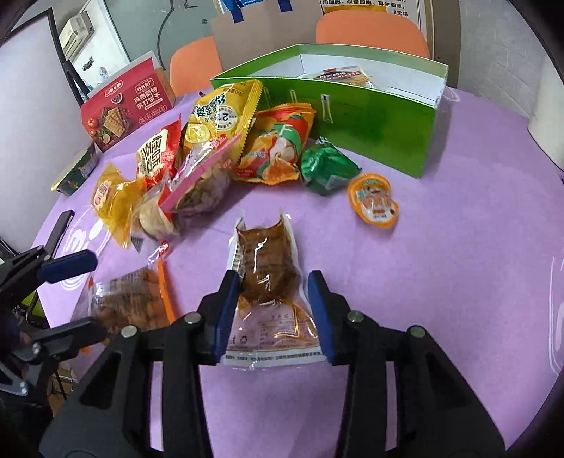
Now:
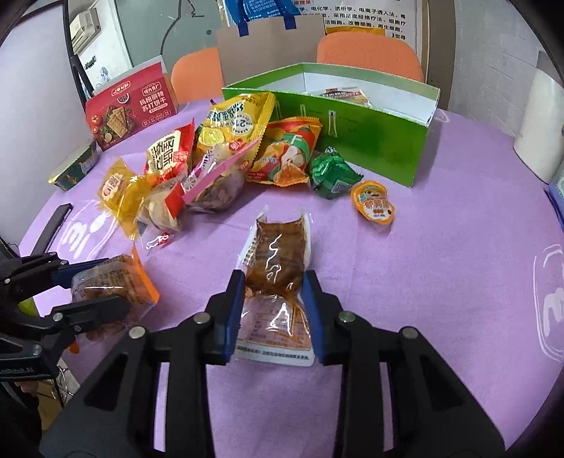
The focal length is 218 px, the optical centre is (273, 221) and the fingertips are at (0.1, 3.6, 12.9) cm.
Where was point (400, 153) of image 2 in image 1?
[405, 139]
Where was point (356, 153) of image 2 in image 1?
[355, 141]
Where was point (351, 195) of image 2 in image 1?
[348, 192]
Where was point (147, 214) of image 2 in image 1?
[137, 221]
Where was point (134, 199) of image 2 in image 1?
[123, 206]
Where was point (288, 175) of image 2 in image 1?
[277, 171]
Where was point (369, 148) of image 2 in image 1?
[370, 134]
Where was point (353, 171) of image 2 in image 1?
[350, 163]
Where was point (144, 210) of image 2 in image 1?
[134, 217]
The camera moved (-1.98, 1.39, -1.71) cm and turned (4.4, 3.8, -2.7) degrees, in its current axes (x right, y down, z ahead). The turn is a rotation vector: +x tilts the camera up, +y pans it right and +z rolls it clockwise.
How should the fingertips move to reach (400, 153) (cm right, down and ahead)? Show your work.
Match in image 1: (405, 139)
Lens distortion: large, but it mostly cancels out here
Without the rotation = (405, 139) rotated by (-4.4, -3.8, 2.7) degrees = (386, 166)
Shift in x = 386 - 400 = -14 px
Pixels from centre = 386 - 273 = 113 px
Depth = (focal length × move right - pixels from centre × move ahead) / shift = (218 × (-1.98) - 113 × (-1.71)) / (-14) = (-431.64 - (-193.23)) / (-14) = -238.41 / (-14) = 17.0 cm
Right of the camera ≈ 11.8 cm
Down from the camera ≈ -6.3 cm
Offset = (right, down, depth) - fingertips = (11.8, -6.3, 17.0) - (0.1, 3.6, 12.9) = (11.7, -9.9, 4.1) cm
If I closed now, would that point be between the fingertips? no
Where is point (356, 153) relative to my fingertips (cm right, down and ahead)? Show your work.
Match in image 1: (355, 141)
Lens distortion: large, but it mostly cancels out here
Without the rotation = (355, 141) rotated by (-4.4, -3.8, 2.7) degrees = (340, 164)
Shift in x = 340 - 356 = -16 px
Pixels from centre = 340 - 273 = 67 px
Depth = (focal length × move right - pixels from centre × move ahead) / shift = (218 × (-1.98) - 67 × (-1.71)) / (-16) = (-431.64 - (-114.57)) / (-16) = -317.07 / (-16) = 19.8 cm
Right of the camera ≈ 8.3 cm
Down from the camera ≈ -6.8 cm
Offset = (right, down, depth) - fingertips = (8.3, -6.8, 19.8) - (0.1, 3.6, 12.9) = (8.2, -10.4, 6.9) cm
If I closed now, would that point be between the fingertips? no
